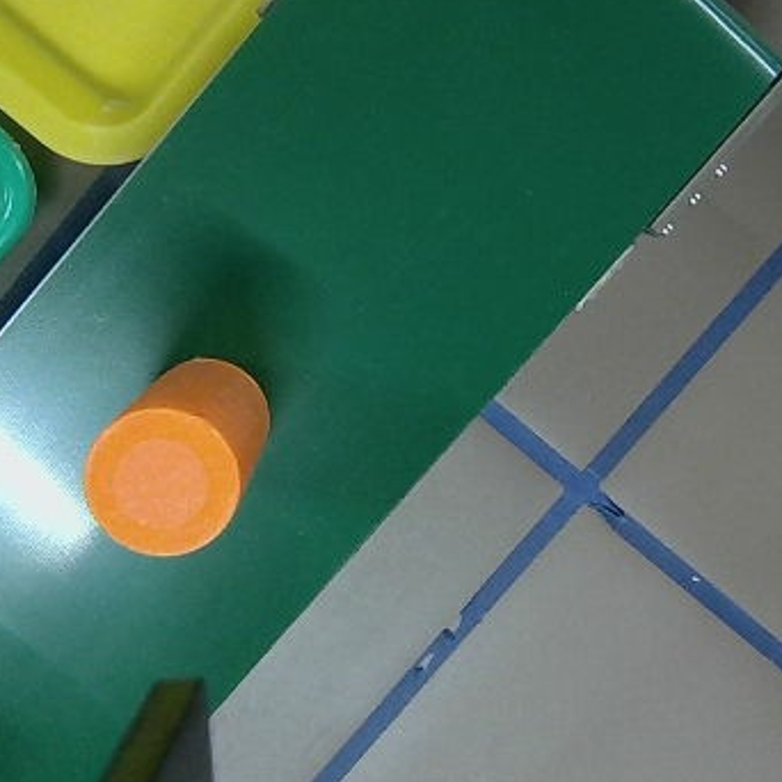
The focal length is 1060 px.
Query: How distant is the upright orange cylinder @ (174, 458) from the gripper fingertips in metres? Round it. Return JSON.
Result: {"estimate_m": 0.18}
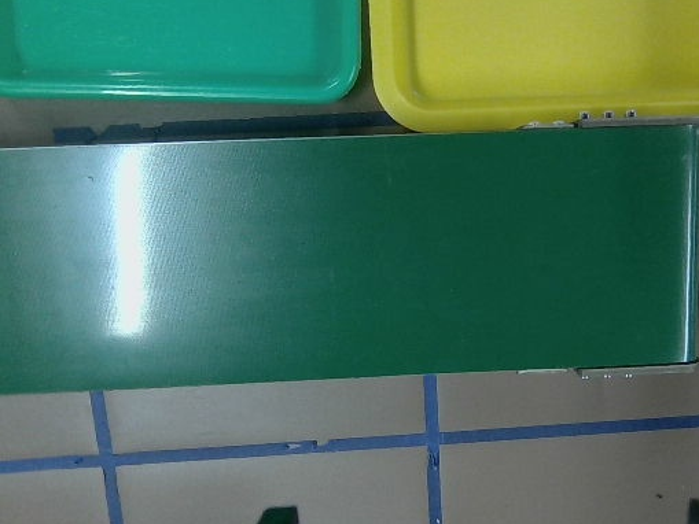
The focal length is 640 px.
Query: How distant is the belt @ (344, 254) from the gripper fingertips in metres? Round it. Return JSON.
Result: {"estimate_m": 0.25}
